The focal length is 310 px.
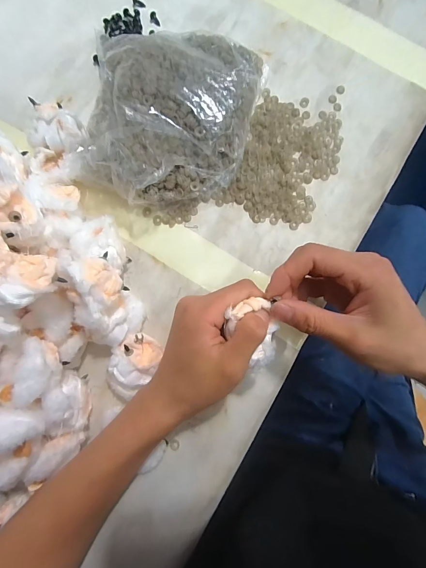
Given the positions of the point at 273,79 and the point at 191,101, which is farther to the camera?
the point at 273,79

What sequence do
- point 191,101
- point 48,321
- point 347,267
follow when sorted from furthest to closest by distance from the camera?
point 191,101 → point 48,321 → point 347,267

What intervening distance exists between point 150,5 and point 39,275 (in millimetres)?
335

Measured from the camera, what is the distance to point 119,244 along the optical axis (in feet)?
0.969

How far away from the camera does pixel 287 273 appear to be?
8.91 inches

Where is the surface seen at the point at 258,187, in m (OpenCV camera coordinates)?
(0.046, -0.099, 0.314)

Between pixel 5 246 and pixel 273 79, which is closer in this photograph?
pixel 5 246

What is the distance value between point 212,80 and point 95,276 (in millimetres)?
216

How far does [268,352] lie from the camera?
0.786 ft

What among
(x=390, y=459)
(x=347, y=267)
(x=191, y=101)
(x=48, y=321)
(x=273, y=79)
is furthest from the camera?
(x=390, y=459)

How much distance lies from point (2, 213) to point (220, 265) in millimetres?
188

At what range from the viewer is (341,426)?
37.4 centimetres

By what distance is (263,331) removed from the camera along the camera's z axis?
222 millimetres

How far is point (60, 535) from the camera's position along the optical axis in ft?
0.776

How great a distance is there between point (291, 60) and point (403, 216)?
237mm

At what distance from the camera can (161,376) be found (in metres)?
0.244

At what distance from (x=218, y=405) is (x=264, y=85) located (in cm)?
33.5

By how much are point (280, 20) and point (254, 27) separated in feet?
0.100

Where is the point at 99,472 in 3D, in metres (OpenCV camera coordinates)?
(-0.087, 0.145, 0.236)

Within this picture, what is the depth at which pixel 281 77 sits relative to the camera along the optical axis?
1.090 ft

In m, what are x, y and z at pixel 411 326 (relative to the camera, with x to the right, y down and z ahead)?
(0.138, 0.029, 0.213)

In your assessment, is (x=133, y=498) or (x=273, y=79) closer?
(x=133, y=498)

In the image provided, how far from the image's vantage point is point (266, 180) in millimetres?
315
